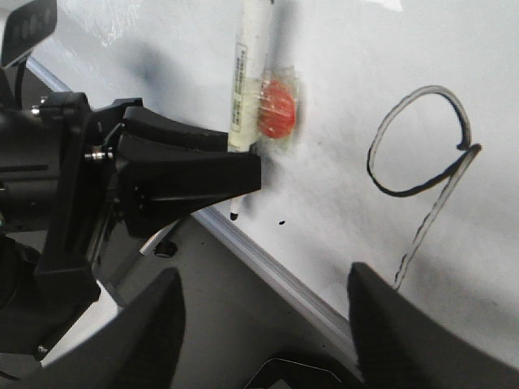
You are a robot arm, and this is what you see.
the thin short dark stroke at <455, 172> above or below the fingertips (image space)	above
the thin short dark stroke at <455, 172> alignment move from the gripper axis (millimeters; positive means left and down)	(-79, -19)
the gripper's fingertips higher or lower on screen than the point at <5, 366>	higher
